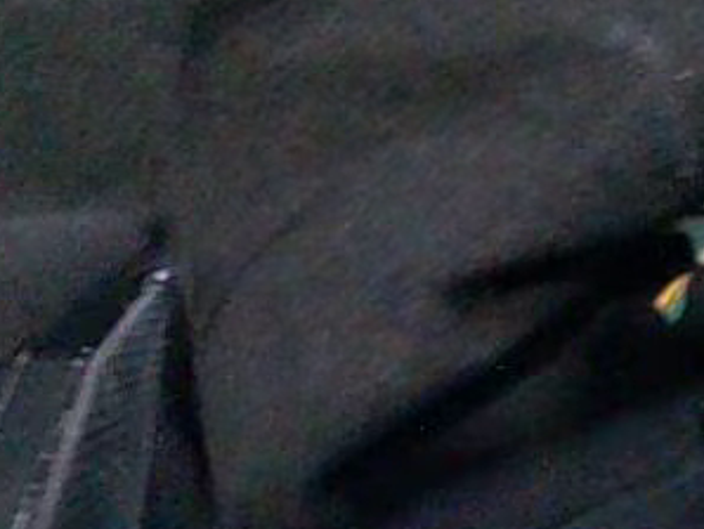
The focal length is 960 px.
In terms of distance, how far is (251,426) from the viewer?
0.10 meters

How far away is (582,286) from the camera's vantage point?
0.314 ft

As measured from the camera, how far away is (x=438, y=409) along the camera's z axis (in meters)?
0.09

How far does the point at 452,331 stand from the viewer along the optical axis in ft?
0.30

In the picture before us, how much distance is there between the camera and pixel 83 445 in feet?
0.26

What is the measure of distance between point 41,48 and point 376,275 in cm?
4.7

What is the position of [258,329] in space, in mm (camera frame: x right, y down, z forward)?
(-9, 6, 98)

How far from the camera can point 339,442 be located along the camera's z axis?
92mm

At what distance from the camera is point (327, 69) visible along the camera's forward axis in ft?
0.33

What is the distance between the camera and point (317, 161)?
9.9 centimetres

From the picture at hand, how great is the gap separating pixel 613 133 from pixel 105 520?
0.06m

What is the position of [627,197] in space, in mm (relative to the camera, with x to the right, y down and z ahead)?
(26, -7, 91)

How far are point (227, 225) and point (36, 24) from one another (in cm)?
3.2

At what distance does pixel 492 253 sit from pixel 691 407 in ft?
0.09

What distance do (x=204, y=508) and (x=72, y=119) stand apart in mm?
44

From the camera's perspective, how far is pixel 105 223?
10.3 centimetres

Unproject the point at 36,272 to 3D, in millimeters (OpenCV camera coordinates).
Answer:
(-33, 1, 101)
